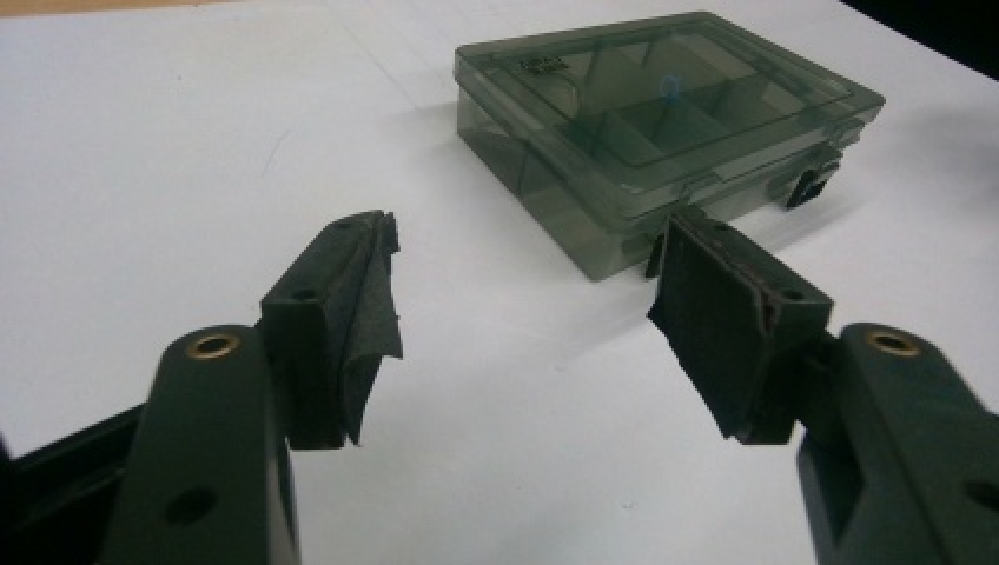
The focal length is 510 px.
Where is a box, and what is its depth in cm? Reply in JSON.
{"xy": [632, 121], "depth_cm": 26.1}
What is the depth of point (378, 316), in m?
0.10
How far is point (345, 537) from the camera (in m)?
0.15
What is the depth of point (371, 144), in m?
0.27
